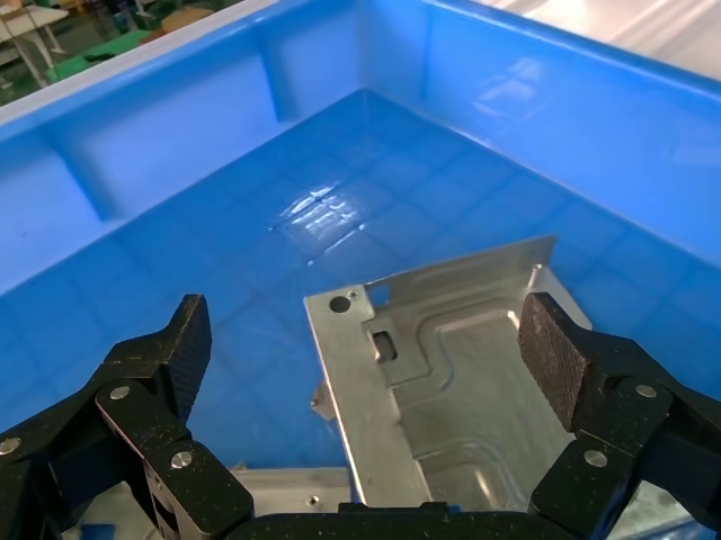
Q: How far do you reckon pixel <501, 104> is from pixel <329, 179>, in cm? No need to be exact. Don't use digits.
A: Twelve centimetres
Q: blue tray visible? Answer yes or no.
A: Yes
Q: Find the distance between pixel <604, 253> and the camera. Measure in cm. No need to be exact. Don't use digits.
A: Twenty-eight centimetres
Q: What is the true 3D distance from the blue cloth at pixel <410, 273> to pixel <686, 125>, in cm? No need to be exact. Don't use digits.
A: Not found
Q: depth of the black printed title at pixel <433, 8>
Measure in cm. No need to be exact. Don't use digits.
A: Can't see any black printed title
